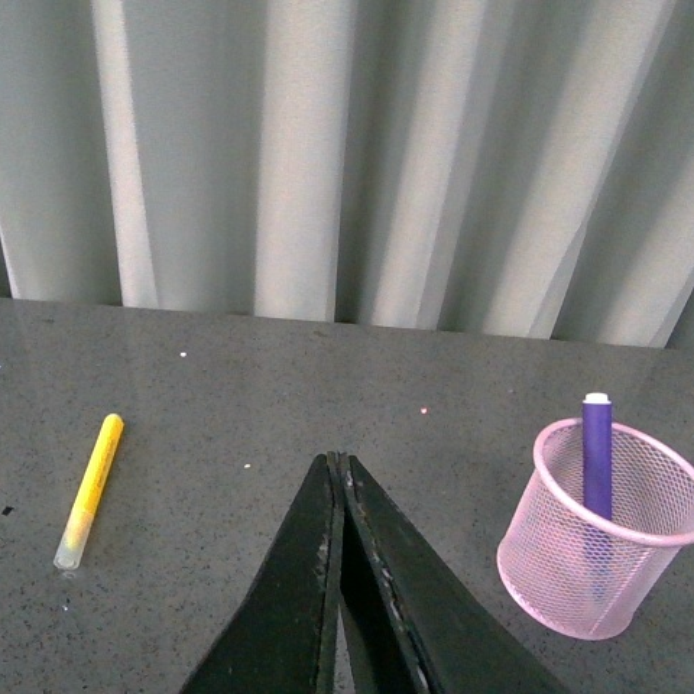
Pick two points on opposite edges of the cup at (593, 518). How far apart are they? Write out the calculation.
True size ≈ 12.4 cm
Opposite edges: (519, 604), (659, 442)
Size in pixels = sqrt((659 - 519)^2 + (604 - 442)^2) = 214 px
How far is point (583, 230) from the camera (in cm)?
55.2
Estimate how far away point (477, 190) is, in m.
0.56
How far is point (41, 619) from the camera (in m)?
0.32
